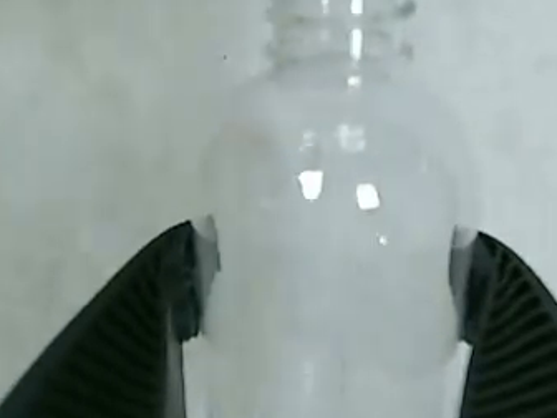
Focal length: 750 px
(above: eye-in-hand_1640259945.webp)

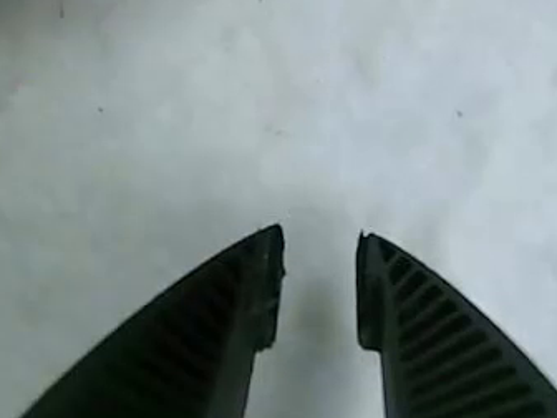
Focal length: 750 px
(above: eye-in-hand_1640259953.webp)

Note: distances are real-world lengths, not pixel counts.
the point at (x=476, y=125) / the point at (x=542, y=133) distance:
1.5 centimeters.
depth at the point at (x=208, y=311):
11.4 centimeters.
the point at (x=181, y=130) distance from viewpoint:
17.3 centimeters.
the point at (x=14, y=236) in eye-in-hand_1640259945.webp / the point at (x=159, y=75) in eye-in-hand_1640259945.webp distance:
6.9 centimeters.
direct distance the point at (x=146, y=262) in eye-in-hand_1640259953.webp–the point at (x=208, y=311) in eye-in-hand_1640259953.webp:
6.1 centimeters.
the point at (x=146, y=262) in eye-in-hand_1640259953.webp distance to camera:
17.2 centimeters.
